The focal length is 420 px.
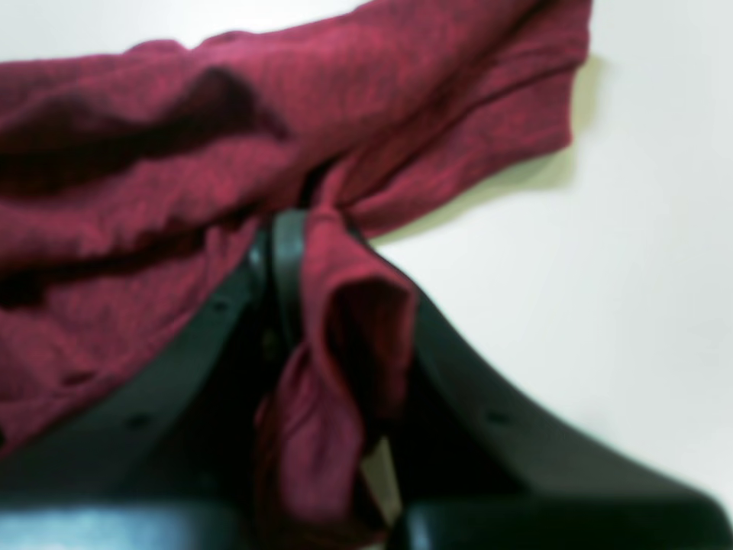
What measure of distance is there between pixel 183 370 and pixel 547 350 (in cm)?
7.7

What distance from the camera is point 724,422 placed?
0.091 meters

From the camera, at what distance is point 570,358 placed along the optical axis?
9.8 centimetres

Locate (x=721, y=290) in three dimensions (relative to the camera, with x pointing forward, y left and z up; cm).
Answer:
(9.5, -7.4, -0.3)

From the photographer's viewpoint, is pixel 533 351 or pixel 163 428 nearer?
pixel 163 428

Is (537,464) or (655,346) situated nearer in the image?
(537,464)

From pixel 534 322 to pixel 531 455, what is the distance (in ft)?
0.166

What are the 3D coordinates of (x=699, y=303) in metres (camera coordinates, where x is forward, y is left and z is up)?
(0.095, -0.070, -0.006)

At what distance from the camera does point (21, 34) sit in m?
0.123

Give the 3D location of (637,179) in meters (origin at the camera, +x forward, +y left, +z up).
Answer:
(0.102, -0.061, 0.022)

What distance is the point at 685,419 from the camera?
92mm

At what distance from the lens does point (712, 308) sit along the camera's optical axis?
0.095m

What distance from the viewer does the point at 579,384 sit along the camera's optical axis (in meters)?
0.096

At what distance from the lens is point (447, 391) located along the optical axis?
6.7 cm

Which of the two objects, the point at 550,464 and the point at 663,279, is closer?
the point at 550,464

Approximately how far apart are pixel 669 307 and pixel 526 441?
60 millimetres

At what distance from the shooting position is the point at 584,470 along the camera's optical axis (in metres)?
0.052

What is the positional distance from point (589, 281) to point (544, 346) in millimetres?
18

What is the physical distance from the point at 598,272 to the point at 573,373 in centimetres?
2.3

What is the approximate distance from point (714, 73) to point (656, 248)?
44 millimetres

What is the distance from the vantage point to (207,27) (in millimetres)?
117
